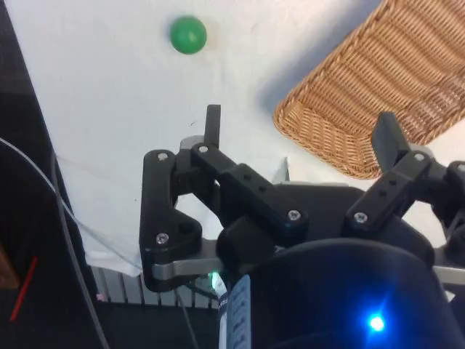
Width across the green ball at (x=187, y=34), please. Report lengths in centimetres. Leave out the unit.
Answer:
4.3
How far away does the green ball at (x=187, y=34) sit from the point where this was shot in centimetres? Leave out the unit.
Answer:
52.0
